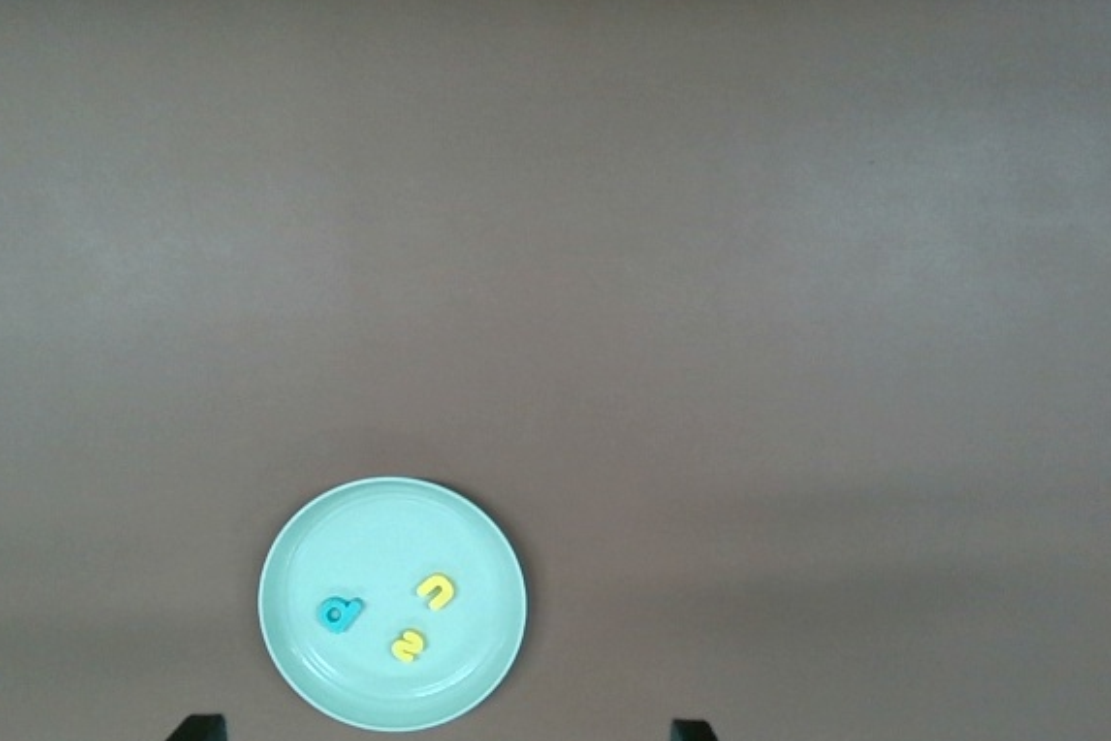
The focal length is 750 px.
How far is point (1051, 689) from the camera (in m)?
0.592
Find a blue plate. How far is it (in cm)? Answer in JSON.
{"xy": [390, 584], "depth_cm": 57.5}
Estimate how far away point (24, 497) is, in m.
0.570
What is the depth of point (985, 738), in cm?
59.9
